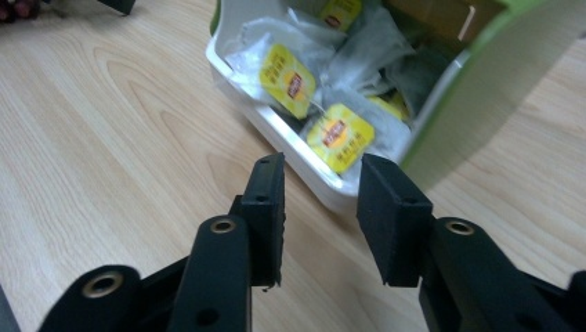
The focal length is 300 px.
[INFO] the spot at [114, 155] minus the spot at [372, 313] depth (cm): 5.5
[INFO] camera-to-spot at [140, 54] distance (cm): 27.6
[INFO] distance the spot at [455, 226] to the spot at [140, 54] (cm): 29.7
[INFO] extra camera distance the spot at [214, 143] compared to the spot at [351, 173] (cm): 6.8
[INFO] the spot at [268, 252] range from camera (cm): 7.6
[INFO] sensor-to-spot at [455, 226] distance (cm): 7.0
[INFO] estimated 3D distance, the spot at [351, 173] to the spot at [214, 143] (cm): 11.0
